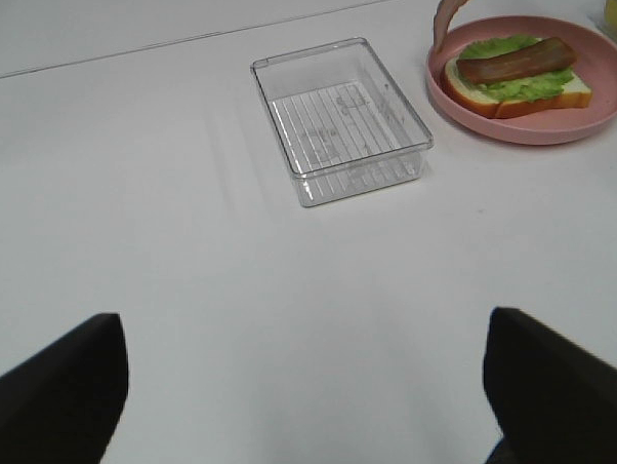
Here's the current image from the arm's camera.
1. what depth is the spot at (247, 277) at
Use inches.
16.9
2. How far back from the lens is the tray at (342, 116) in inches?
21.9
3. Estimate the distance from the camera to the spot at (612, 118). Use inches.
19.1
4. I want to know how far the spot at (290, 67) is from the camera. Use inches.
22.0
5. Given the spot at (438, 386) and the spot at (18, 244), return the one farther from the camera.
spot at (18, 244)
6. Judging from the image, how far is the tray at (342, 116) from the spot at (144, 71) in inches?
10.5
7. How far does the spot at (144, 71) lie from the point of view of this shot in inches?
24.9
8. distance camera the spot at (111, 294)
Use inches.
16.8
